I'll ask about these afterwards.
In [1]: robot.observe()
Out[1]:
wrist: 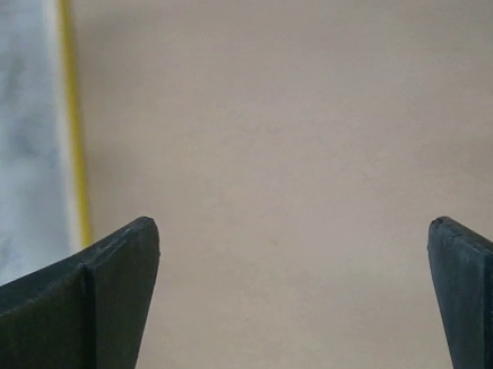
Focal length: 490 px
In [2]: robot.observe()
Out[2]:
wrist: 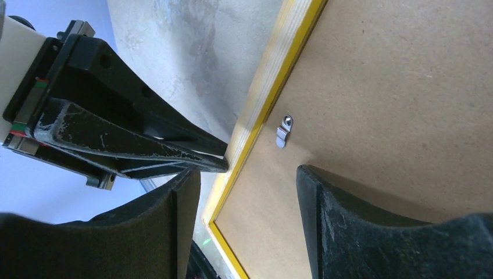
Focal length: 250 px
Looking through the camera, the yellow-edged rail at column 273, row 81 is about 14.1 centimetres away.
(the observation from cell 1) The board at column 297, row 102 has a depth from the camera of 26.8 centimetres.
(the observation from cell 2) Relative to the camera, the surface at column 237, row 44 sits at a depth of 17.9 centimetres.
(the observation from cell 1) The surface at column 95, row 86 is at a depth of 37.0 centimetres.
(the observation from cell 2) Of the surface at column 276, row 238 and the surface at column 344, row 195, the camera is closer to the surface at column 344, row 195.
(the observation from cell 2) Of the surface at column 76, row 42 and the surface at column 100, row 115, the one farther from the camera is the surface at column 100, row 115.
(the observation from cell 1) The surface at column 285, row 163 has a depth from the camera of 28.2 centimetres.
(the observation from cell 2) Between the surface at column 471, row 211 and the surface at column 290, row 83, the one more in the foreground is the surface at column 471, row 211.
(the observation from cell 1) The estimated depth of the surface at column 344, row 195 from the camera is 26.3 centimetres.
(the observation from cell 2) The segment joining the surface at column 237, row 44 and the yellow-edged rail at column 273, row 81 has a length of 5.7 centimetres.
